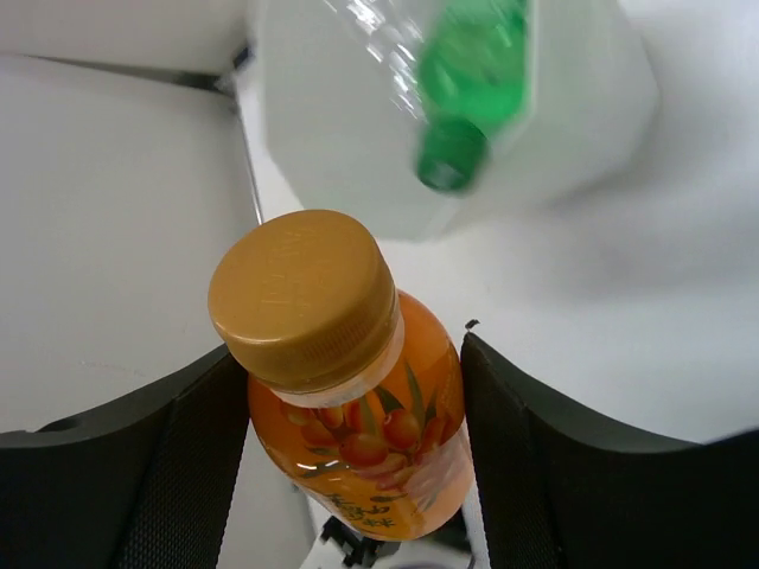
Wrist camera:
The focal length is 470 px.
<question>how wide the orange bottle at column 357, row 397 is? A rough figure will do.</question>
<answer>6 centimeters</answer>
